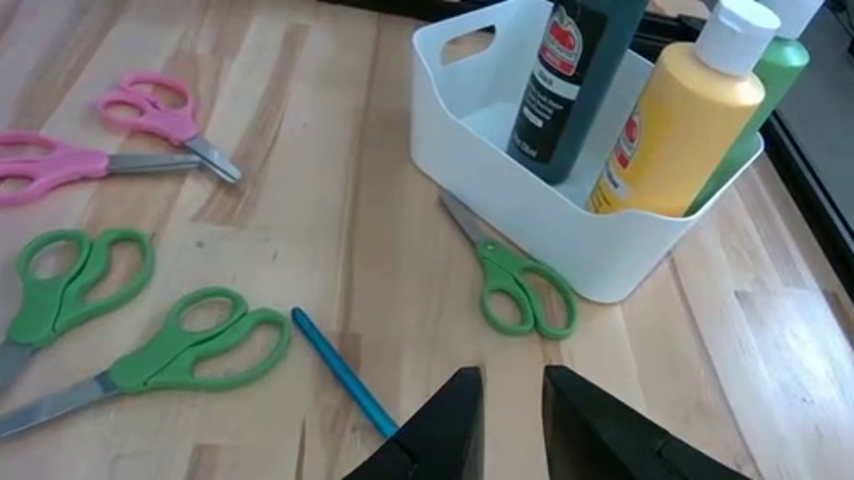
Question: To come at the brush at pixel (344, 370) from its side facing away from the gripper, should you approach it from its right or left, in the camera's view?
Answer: left

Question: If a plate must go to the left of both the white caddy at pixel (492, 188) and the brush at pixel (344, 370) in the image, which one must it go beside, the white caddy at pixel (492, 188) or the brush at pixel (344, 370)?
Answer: the brush

